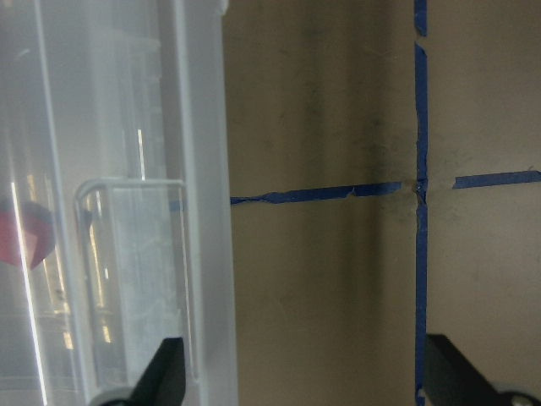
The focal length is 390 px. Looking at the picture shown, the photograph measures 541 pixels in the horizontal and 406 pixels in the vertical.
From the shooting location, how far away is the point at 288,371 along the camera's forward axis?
35.7 cm

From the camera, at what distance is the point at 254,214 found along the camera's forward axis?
32.7cm

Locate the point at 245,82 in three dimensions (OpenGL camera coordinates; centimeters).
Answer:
(-2.4, 9.2, -30.6)

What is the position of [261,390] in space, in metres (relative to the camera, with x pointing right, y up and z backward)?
(-0.013, -0.175, -0.360)

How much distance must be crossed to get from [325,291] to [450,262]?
113 mm

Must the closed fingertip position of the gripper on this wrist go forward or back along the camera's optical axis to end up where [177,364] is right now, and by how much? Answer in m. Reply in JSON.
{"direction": "back", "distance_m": 0.025}

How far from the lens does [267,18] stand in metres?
0.30

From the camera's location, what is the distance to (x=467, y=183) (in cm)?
33.1

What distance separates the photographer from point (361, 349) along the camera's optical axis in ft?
1.17

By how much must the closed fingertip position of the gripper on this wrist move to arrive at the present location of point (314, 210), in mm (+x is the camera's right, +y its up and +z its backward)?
(22, 52, -169)

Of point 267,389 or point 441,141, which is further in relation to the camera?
point 267,389

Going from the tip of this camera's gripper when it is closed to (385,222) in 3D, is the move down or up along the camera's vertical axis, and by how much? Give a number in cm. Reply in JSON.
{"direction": "up", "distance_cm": 4.2}

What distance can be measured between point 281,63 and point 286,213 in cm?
12.0

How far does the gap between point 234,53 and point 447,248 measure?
24.2 cm

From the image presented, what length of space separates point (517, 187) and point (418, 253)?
0.331ft

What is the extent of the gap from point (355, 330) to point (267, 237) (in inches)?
4.67

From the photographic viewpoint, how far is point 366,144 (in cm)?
32.0

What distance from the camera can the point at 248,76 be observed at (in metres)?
0.30

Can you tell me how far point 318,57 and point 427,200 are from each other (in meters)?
0.15

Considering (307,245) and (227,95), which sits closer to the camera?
(227,95)

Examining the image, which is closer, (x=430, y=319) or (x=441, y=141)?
(x=441, y=141)

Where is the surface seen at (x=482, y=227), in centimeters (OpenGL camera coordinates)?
(18.0, -2.3, -33.9)

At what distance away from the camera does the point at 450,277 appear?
34.7cm

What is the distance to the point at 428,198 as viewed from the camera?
33.2 cm

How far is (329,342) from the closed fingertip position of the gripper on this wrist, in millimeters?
209
